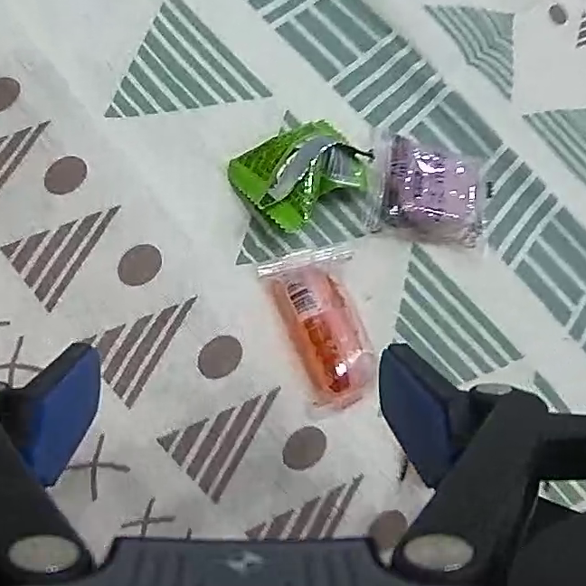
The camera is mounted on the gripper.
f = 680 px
Pushed sideways the short way to the frame's border, which border does the purple pack at (426,191) hit, right or left? Answer: Right.
Counting objects from the left edge of the photo, would the purple pack at (426,191) be counted before the green wrapper? Answer: No.
